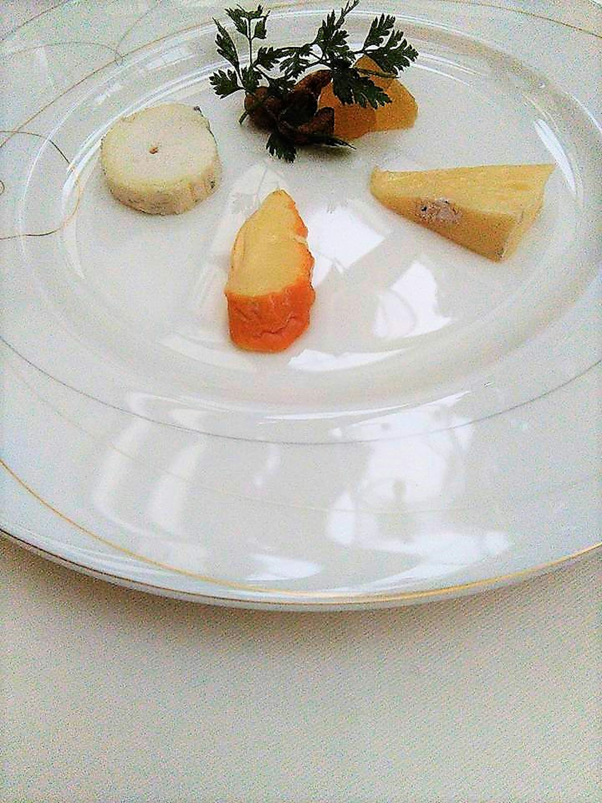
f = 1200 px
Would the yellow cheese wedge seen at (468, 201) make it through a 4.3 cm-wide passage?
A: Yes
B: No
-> A
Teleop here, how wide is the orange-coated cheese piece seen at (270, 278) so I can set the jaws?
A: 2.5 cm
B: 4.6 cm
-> A
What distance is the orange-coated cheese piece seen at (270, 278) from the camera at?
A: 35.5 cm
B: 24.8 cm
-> A
